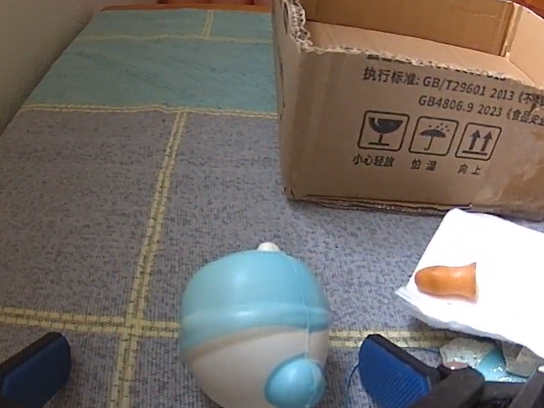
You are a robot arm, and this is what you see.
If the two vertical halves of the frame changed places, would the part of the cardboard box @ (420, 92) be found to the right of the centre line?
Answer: no
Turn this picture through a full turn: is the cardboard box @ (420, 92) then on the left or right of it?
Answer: right
